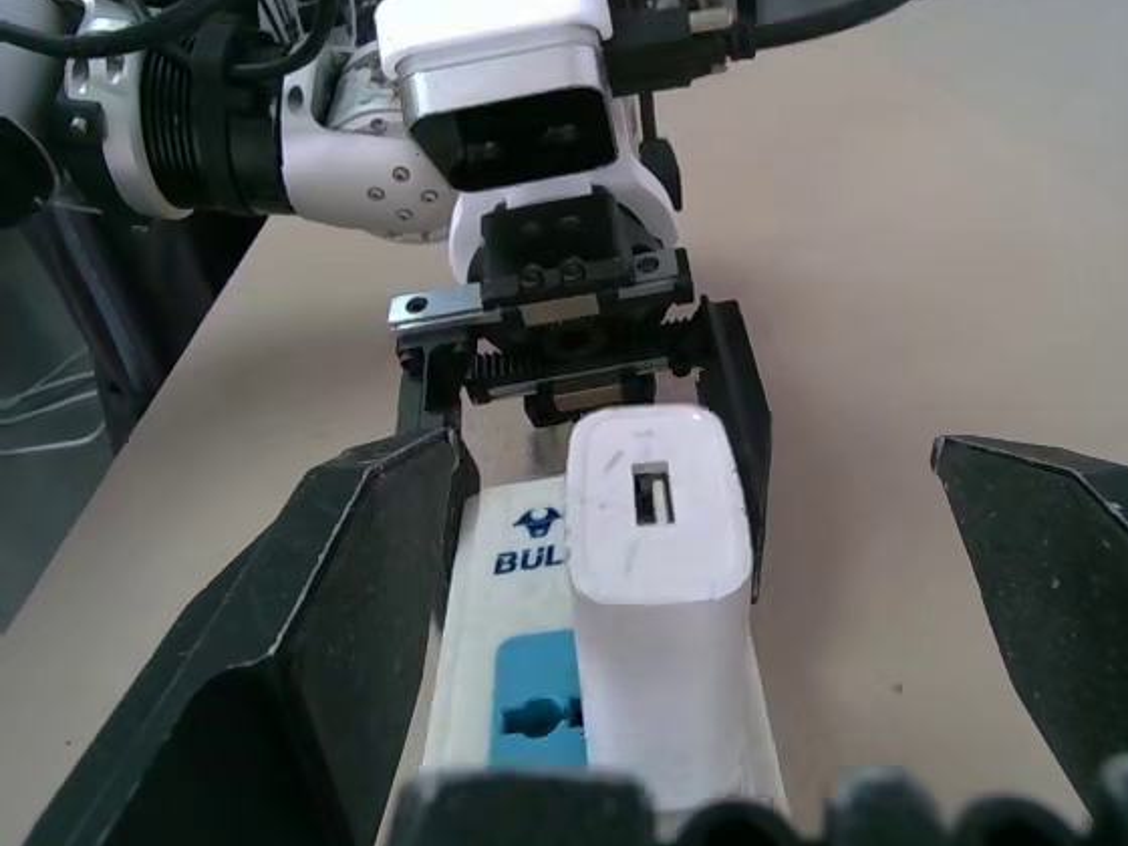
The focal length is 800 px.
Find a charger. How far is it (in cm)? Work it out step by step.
Location: (649, 609)
Endpoints: (575, 620), (748, 601)
Size in the image = sqrt((748 - 575)^2 + (620 - 601)^2) = 174 px
Actual size: about 2.5 cm
Depth = focal length * actual size / size in the image = 800 * 2.5 / 174 = 11.5 cm
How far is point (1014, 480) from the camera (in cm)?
8.6
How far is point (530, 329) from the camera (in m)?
0.208
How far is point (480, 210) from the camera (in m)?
0.207
